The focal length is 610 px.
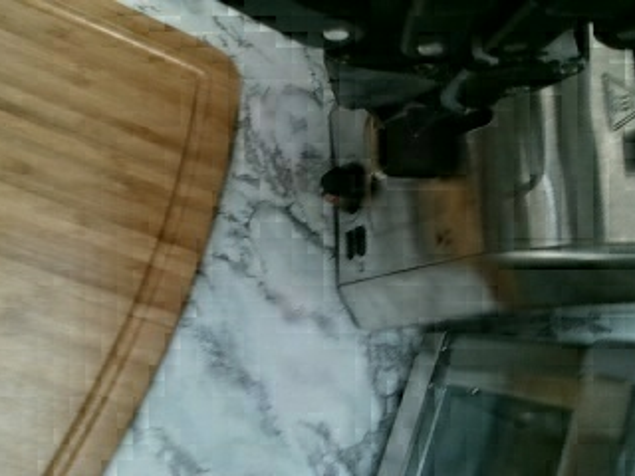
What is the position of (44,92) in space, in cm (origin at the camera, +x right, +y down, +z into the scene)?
(-15.2, -8.1, 33.6)

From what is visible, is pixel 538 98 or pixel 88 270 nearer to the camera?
pixel 538 98

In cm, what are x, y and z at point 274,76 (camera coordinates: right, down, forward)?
(-2.8, -10.7, 40.3)

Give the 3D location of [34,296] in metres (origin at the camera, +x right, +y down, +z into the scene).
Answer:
(-0.149, 0.031, 0.319)

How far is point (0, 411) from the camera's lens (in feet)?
1.004

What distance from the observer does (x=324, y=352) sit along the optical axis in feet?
1.264

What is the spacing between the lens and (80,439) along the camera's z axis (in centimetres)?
31.6

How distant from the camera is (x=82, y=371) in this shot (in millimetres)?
321

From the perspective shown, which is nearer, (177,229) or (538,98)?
(538,98)

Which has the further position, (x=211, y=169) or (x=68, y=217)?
(x=211, y=169)

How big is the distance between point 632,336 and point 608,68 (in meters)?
0.288

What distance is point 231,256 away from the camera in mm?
375

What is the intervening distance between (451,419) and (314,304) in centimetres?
10.5

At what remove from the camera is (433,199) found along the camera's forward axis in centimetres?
26.6

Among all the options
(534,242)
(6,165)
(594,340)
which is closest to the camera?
(534,242)

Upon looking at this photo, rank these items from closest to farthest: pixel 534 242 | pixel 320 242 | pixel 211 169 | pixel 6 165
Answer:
1. pixel 534 242
2. pixel 6 165
3. pixel 211 169
4. pixel 320 242

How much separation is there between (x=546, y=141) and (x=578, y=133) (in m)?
0.012

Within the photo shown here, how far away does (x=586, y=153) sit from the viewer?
0.768 feet

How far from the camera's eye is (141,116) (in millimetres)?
352

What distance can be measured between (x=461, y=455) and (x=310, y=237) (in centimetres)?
15.5

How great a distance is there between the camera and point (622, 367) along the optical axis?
0.188 m

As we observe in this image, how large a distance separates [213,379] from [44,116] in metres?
0.178
